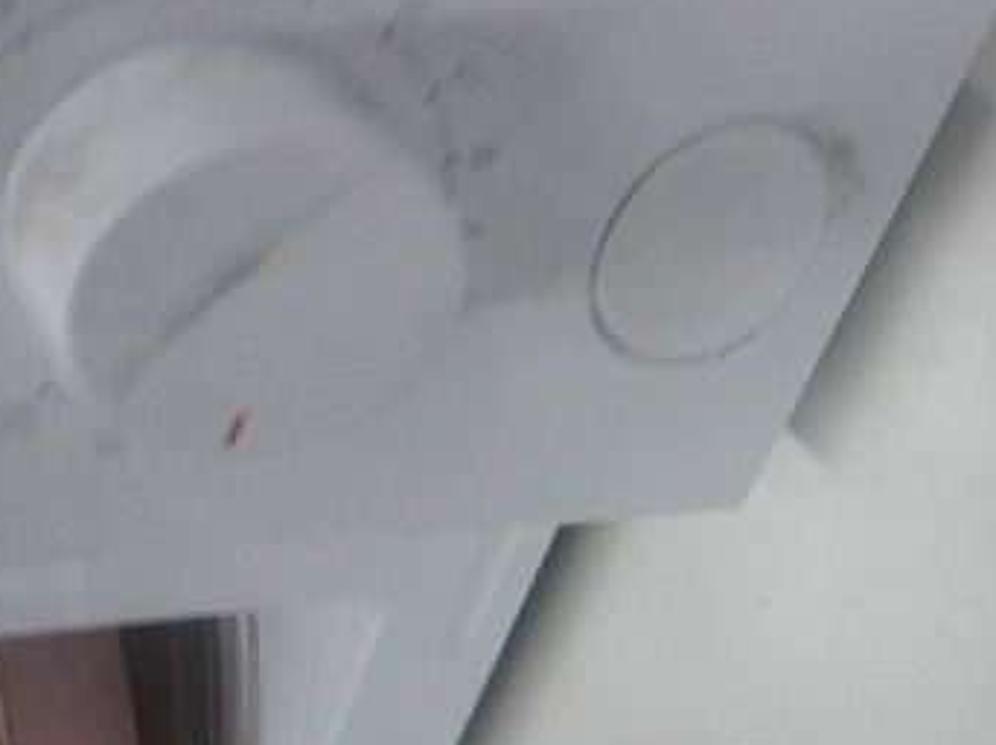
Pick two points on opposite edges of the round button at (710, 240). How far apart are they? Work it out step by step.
Physical size ≈ 3.2 cm
Edges: (637, 355), (784, 128)
Size in the image = √((784 - 637)² + (355 - 128)²) = 270 px
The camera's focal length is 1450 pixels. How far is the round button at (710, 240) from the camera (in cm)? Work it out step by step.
Depth = focal length · physical size / size in the image = 1450 · 3.2 / 270 = 17.2 cm
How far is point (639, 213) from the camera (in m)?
0.162
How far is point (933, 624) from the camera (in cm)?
20.9
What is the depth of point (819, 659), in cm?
22.5
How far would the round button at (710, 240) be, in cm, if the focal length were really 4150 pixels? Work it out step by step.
Depth = focal length · physical size / size in the image = 4150 · 3.2 / 270 = 49.2 cm
